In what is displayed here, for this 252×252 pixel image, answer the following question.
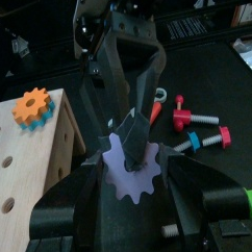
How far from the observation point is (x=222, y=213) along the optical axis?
7.1 centimetres

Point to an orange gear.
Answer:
(33, 106)

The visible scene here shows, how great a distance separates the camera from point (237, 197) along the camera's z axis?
0.236 feet

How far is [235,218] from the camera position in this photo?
71 millimetres

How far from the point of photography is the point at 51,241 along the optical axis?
0.228 ft
